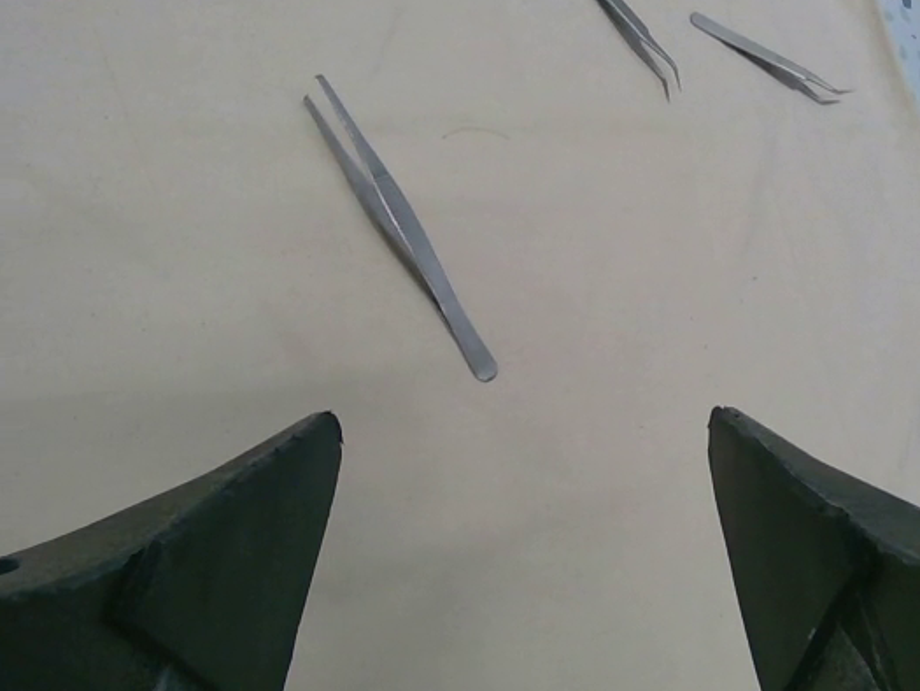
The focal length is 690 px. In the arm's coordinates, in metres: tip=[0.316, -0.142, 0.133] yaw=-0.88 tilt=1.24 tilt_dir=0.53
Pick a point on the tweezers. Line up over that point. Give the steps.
Tweezers: pixel (374, 188)
Spot straight below the gripper: (399, 481)
Error right in the picture ≈ -0.021 m
Error up in the picture ≈ 0.114 m
Picture right, in the arm's axes = (cos(yaw), sin(yaw)) = (cos(-0.88), sin(-0.88)) = (0.637, -0.771)
Picture up, in the arm's axes = (-sin(yaw), cos(yaw)) = (0.771, 0.637)
Move = error right · picture right + error up · picture up = -0.021 · (0.637, -0.771) + 0.114 · (0.771, 0.637) = (0.075, 0.089) m
New position = tip + move = (0.316, -0.142) + (0.075, 0.089) = (0.391, -0.053) m
Distance to move = √(0.075² + 0.089²) = 0.116 m
Lined up before moving (within 0.02 m)? 0.116 ≥ 0.02, so no
